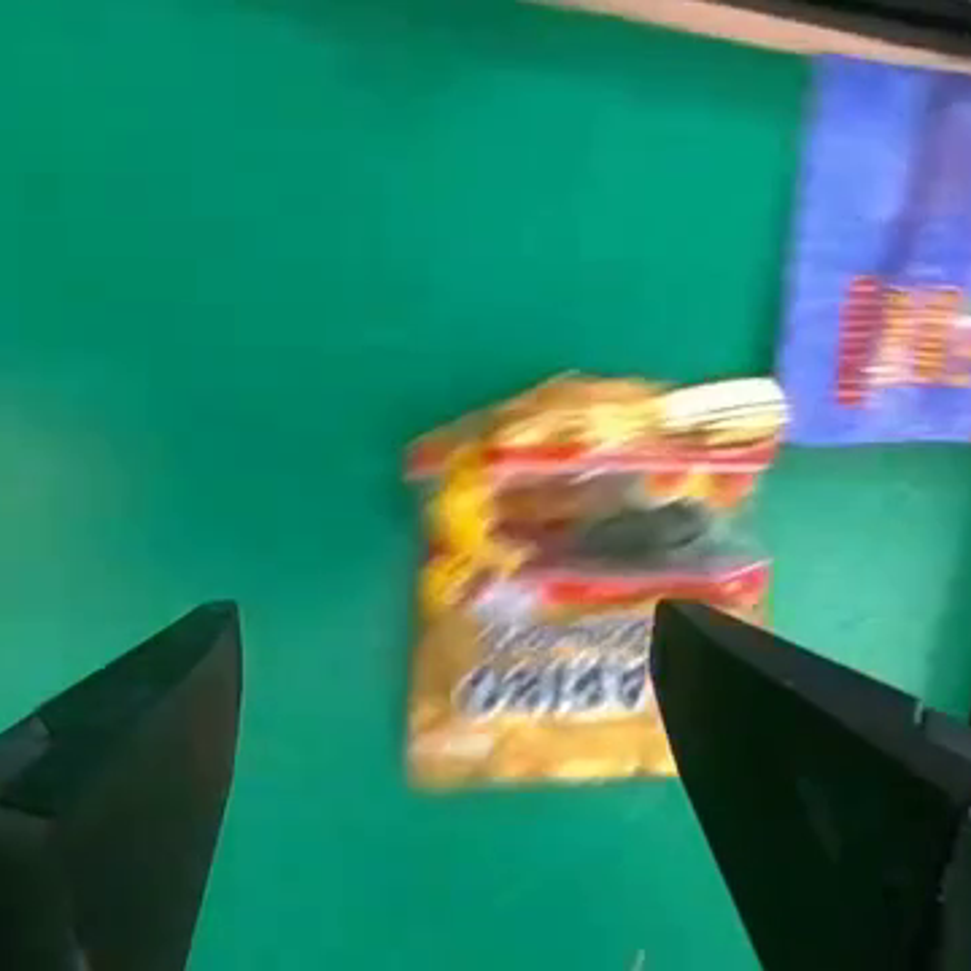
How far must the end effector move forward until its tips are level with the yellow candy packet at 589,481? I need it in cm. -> 6.2
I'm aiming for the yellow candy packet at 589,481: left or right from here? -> right
